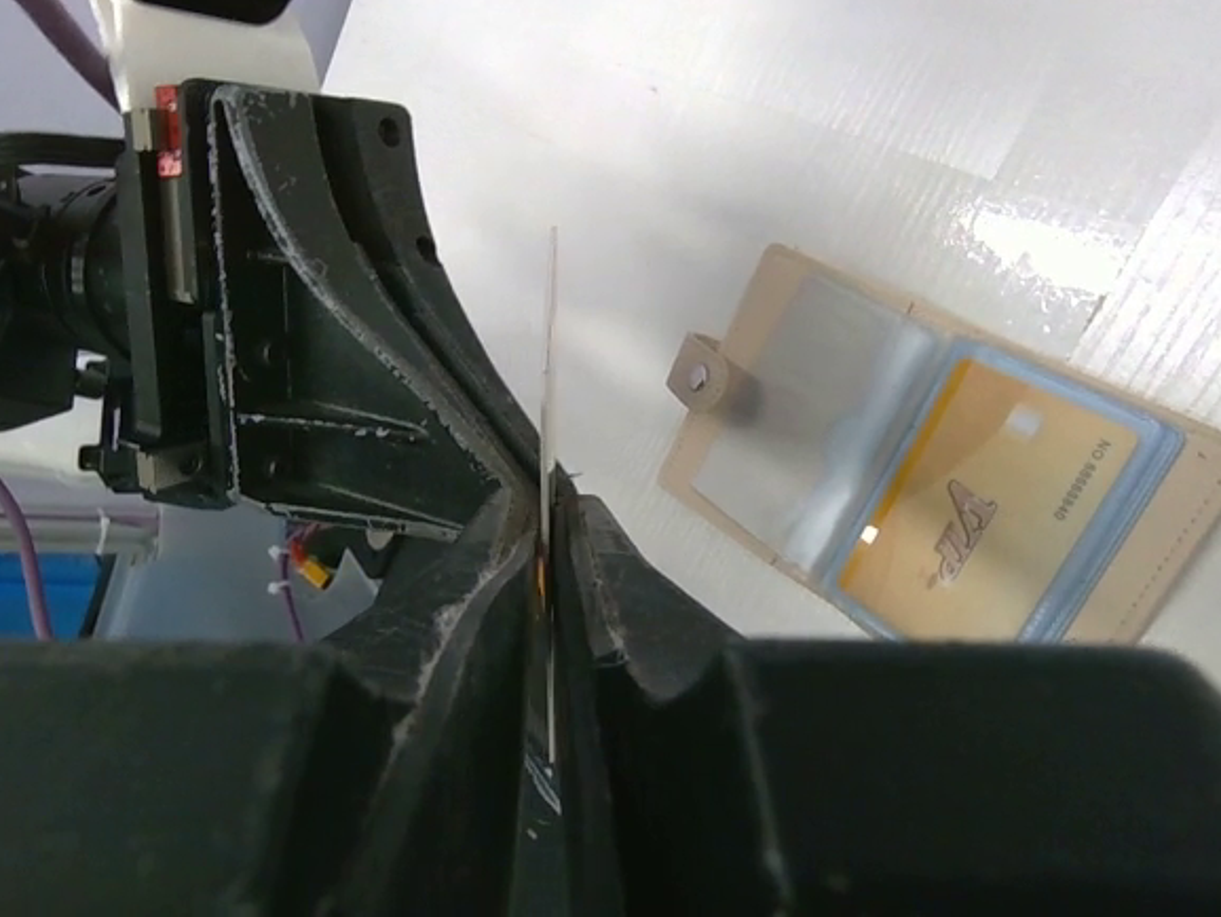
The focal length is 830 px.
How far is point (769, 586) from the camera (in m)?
0.301
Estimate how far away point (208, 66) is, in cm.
19.5
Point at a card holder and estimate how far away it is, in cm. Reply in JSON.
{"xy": [953, 484], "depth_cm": 25.3}
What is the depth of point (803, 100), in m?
0.320
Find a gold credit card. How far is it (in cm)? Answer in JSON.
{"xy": [1010, 468], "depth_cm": 24.2}
